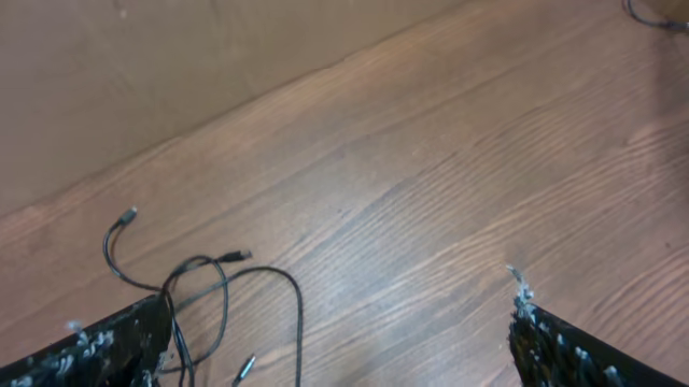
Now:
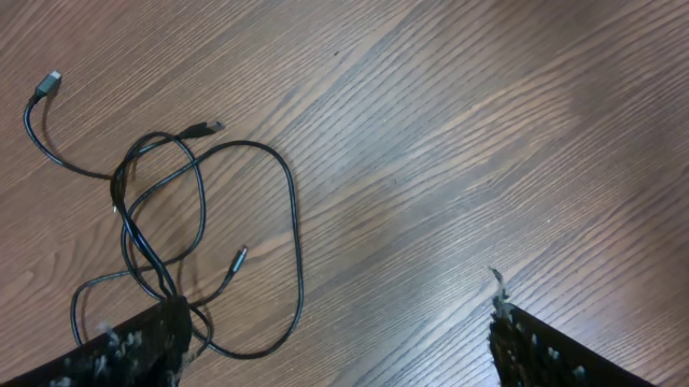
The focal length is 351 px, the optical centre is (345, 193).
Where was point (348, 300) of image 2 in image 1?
out of view
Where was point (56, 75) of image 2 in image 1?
[135, 210]
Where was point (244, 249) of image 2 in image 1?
[253, 357]
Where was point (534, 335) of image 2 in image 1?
on the gripper
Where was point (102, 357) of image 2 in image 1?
on the gripper
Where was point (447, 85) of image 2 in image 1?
[417, 237]
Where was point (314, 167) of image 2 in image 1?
[318, 291]
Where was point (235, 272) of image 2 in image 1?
[242, 378]
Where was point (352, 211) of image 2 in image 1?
[345, 329]
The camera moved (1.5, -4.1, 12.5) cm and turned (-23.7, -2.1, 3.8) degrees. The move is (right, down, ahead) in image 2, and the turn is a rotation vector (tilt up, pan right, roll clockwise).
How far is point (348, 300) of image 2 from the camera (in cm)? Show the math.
In image 1: out of view, so can't triangulate
Depth by eye ≈ 37.8 cm
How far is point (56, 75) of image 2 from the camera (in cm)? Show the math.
In image 1: (135, 210)
Lens distortion: small
With the camera's turn undone = (135, 210) rotated by (23.7, 2.1, -3.8) degrees = (137, 75)
Shift in x = 137 - 56 = 81 px
Pixels from centre = 137 - 345 = -208 px
Depth = (focal length · move right - pixels from centre · move ahead) / shift = (351 · 1.5 - (-208) · 12.5) / 81 = (526.5 - (-2600)) / 81 = 3126.5 / 81 = 38.6 cm
